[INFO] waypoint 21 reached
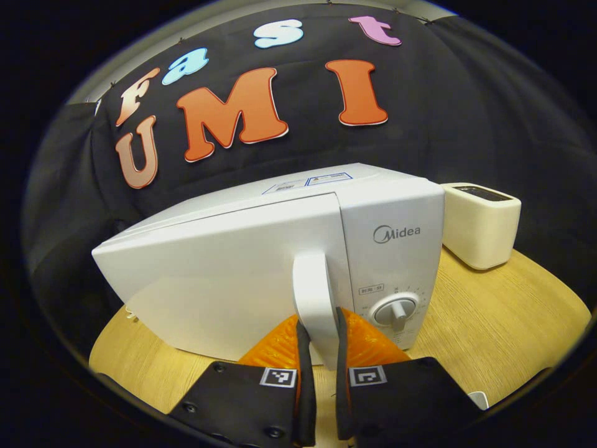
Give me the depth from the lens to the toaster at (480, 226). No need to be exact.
Roughly 9 in.
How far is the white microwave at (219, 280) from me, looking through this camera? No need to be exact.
5 in from the camera.
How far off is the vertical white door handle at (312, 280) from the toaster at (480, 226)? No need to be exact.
Roughly 13 in in a straight line.
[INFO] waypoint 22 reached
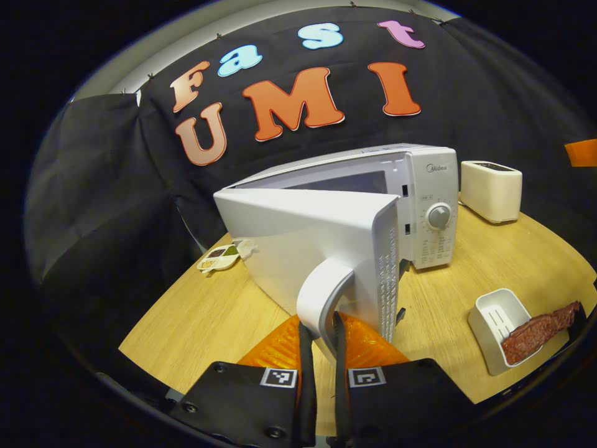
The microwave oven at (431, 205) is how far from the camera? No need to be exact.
Looks like 10 in.
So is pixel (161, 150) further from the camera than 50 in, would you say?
no
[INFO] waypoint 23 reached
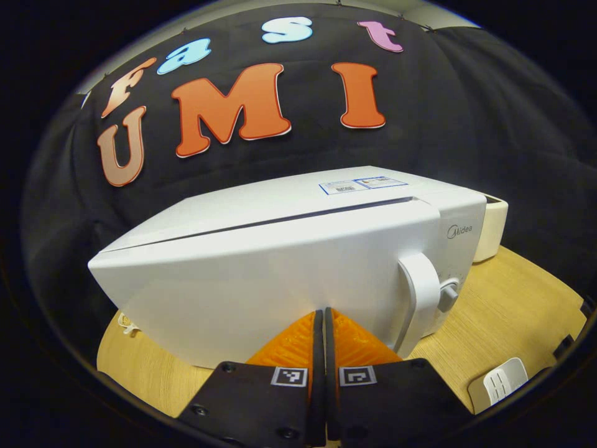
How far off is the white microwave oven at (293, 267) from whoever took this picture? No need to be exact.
The camera is 5 in from the white microwave oven at (293, 267).
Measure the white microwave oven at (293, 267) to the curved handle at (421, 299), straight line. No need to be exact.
approx 3 in
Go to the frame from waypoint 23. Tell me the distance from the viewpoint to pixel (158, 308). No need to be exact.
About 5 in.
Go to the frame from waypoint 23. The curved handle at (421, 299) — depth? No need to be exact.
The depth is 4 in.
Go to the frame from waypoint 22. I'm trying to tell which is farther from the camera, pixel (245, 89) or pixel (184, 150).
I think pixel (184, 150).
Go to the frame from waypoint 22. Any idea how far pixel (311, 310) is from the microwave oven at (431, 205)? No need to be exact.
Approximately 11 in.
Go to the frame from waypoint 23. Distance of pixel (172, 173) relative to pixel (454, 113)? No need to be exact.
Around 41 in.
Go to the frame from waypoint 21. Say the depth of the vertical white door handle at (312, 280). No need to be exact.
Estimated at 4 in.
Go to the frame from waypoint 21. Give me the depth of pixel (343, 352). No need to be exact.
3 in from the camera.
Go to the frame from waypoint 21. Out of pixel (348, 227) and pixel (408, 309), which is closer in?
Should be pixel (348, 227).
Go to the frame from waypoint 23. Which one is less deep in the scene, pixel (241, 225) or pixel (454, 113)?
That's pixel (241, 225).
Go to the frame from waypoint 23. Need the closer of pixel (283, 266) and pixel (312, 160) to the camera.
It looks like pixel (283, 266) is nearer.
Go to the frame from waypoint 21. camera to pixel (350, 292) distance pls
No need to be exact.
Somewhere near 5 in.
